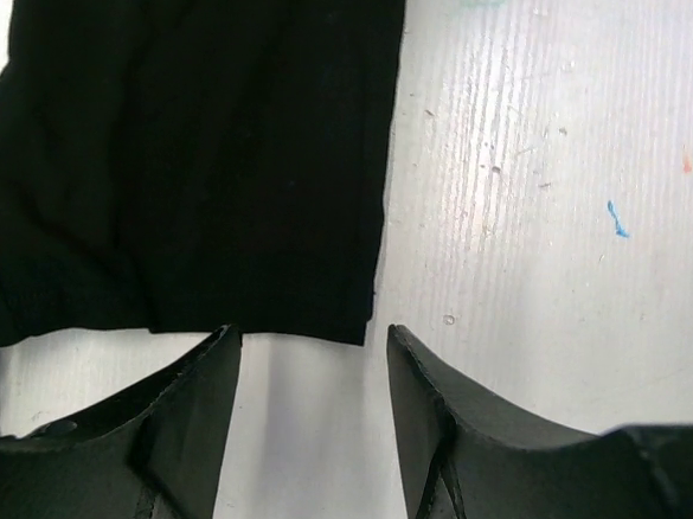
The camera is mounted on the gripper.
**Question:** From where this photo was taken, how far away is the black cloth at column 192, row 147?
**Answer:** 187 mm

**Question:** So how far away from us is the spot at column 453, row 434 in this picture?
**Answer:** 72 mm

**Question:** Distance of the spot at column 57, row 172 from the lens?
**Answer:** 178 mm

